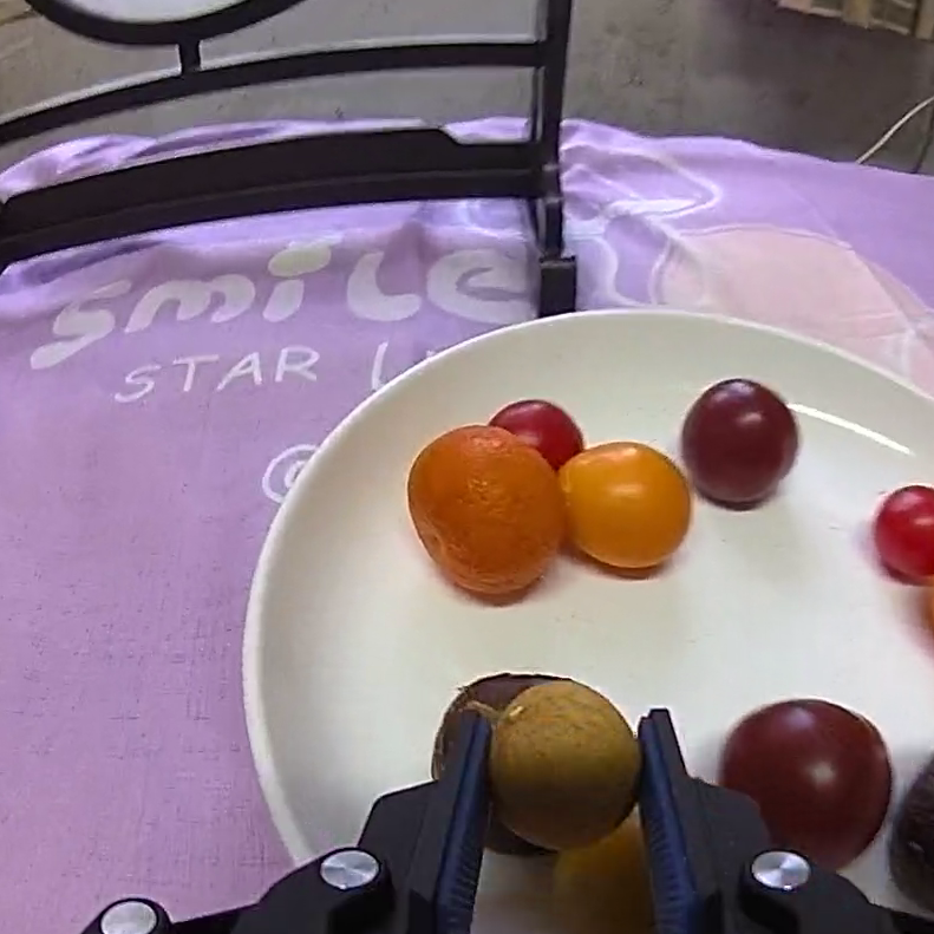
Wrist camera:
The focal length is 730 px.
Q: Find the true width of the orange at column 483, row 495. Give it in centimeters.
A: It's about 4.5 centimeters across.
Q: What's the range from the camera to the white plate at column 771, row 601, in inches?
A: About 8.3 inches.
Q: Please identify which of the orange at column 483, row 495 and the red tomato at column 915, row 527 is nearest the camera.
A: That's the orange.
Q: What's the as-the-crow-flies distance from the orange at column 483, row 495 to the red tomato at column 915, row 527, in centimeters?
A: Close to 13.2 centimeters.
